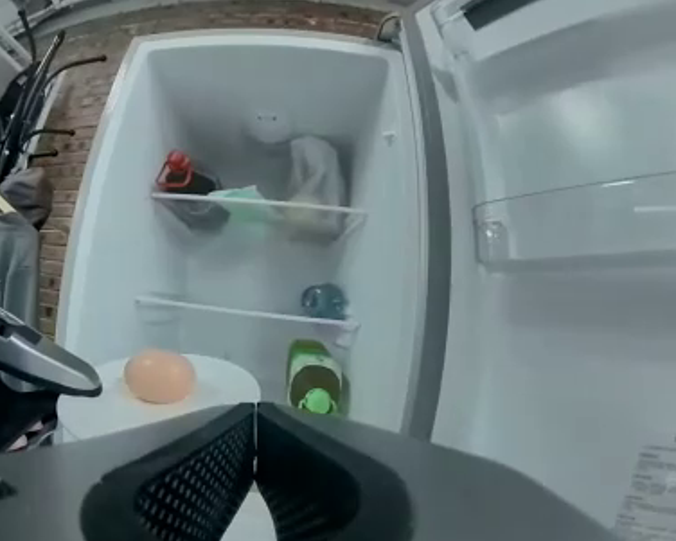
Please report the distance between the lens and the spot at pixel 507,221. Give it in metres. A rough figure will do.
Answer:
The distance between the lens and the spot at pixel 507,221 is 0.22 m.
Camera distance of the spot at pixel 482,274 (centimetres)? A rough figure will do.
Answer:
Seen from the camera, the spot at pixel 482,274 lies at a depth of 23 cm.
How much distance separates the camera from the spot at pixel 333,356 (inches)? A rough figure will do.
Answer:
Measured from the camera, the spot at pixel 333,356 is 23 in away.
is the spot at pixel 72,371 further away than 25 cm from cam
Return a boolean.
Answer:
False
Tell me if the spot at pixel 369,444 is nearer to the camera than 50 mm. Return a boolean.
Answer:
False
